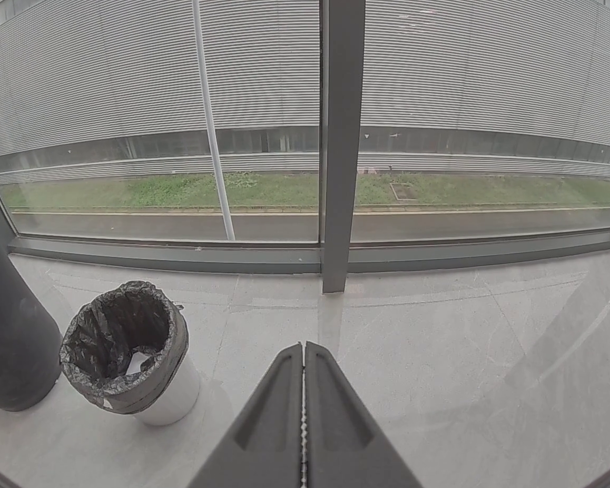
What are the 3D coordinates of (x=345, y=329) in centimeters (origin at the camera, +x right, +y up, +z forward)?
(10.6, -22.7, 71.6)

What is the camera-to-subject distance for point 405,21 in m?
0.491

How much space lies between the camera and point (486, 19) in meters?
0.459

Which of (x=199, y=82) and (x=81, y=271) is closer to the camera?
(x=199, y=82)

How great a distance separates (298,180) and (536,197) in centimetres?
84.8

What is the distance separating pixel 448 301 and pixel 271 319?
20.32 inches

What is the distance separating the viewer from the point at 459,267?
861mm

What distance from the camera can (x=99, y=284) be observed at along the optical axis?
813mm

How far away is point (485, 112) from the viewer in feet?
2.038

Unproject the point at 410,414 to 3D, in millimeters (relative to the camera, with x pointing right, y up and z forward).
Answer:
(226, -376, 537)

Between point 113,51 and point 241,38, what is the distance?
0.368 meters

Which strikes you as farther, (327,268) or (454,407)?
(327,268)

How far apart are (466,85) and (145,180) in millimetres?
980

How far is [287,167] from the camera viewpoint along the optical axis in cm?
73.7

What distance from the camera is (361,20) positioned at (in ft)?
1.217

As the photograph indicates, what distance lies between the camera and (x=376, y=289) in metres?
0.819

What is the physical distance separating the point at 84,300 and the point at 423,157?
116.0 centimetres

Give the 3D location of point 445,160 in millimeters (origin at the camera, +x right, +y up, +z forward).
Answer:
(413, 232, 722)

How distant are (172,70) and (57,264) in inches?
35.61

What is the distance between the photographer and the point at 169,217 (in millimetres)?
852

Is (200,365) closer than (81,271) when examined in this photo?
Yes
